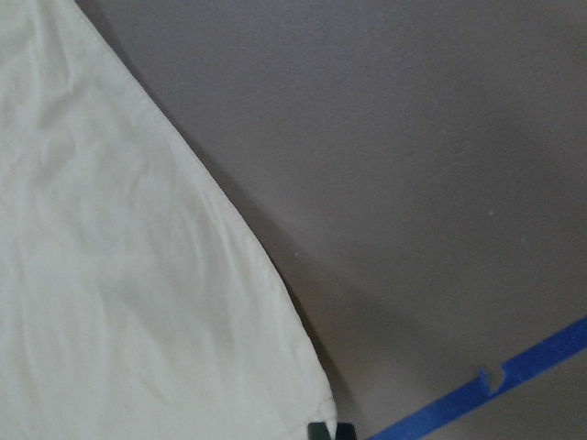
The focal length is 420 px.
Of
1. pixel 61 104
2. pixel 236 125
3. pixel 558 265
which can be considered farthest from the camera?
pixel 61 104

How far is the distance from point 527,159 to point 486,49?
0.05 m

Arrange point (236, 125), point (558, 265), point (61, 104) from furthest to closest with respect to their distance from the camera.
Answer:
point (61, 104), point (236, 125), point (558, 265)

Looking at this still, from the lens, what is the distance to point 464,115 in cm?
16.8

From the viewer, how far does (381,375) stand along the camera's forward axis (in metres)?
0.18

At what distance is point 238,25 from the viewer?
0.19 meters

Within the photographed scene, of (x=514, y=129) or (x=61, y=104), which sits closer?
(x=514, y=129)

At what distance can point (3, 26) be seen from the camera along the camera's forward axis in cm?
22.8

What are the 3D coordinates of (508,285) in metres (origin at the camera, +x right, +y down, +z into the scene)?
(0.084, 0.026, 0.166)

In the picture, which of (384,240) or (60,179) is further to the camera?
(60,179)

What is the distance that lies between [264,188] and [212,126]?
0.04 m

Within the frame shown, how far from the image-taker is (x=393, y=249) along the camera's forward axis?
0.582 feet

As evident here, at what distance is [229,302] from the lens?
196mm

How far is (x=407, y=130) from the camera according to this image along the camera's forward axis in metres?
0.17

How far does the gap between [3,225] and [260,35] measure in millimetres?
173

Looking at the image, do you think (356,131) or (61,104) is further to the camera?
(61,104)

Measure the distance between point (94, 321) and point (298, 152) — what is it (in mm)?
136

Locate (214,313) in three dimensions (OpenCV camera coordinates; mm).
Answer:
(-38, 45, 198)

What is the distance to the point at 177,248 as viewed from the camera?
203mm

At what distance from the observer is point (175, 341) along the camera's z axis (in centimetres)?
20.4

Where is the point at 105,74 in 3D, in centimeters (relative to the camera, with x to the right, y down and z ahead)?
(-9.5, -7.2, 21.2)

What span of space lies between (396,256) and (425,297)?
0.02m

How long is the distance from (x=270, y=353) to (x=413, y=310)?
6.6 centimetres
